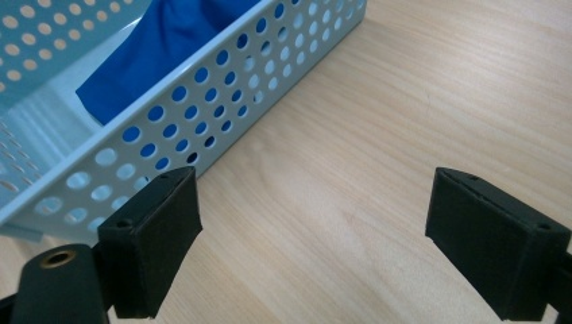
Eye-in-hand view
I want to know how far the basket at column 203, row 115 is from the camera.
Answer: 16.6 centimeters
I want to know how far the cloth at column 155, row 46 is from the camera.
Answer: 20.9 centimeters
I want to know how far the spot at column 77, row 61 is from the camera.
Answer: 27.4 centimeters
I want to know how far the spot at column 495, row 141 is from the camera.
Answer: 18.8 centimeters
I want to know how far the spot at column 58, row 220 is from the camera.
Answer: 13.2 centimeters
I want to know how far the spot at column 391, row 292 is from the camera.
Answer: 15.6 centimeters
